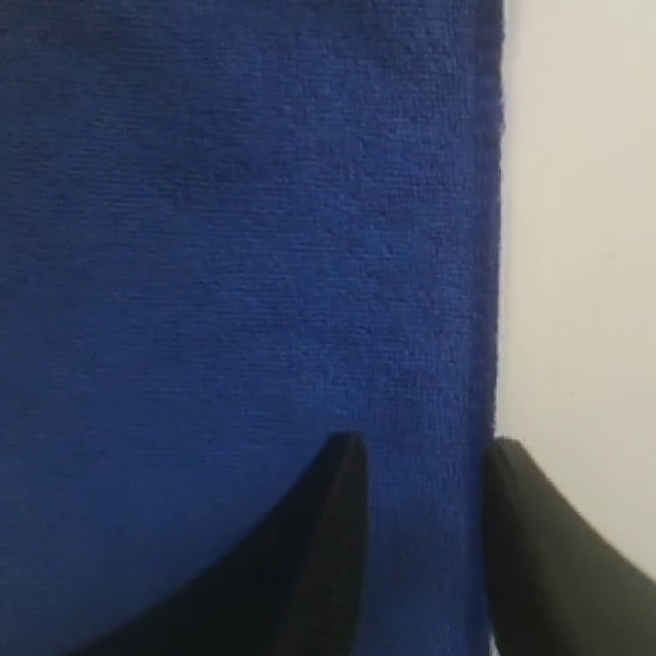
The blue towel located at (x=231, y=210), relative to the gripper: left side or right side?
left
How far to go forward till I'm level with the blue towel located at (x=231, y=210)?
about 0.033m
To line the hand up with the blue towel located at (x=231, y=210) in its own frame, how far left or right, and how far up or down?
left by 0.037m / up by 0.042m
